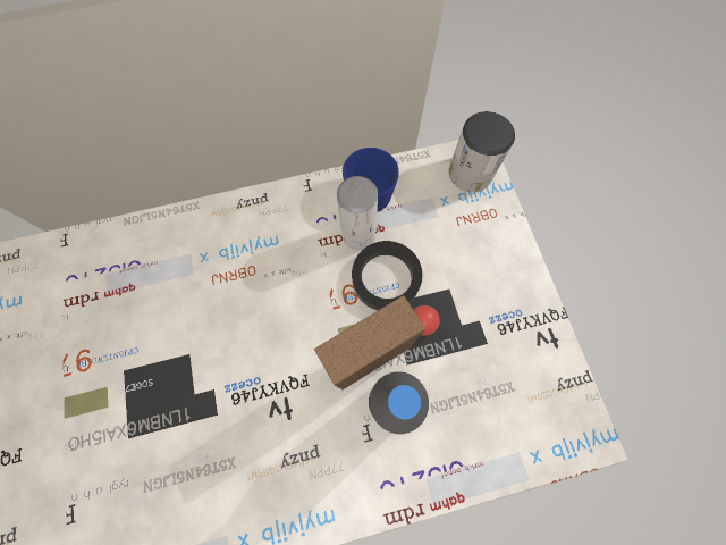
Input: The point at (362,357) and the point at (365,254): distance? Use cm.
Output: 21.7 cm
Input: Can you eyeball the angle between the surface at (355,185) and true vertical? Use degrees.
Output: 90 deg
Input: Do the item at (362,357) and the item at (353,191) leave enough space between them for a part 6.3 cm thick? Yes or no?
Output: Yes
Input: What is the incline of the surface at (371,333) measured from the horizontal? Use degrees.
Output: 0 deg
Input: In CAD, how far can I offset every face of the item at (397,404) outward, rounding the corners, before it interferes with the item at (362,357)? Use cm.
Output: 1.7 cm
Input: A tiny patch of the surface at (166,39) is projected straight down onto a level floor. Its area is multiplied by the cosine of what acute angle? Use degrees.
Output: 90 deg
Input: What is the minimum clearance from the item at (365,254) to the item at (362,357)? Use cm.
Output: 1.8 cm
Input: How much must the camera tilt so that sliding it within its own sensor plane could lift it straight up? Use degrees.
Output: 72 deg
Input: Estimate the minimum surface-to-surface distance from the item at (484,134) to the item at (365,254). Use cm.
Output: 14.4 cm
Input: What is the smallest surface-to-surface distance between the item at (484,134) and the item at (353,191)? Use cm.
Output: 15.3 cm
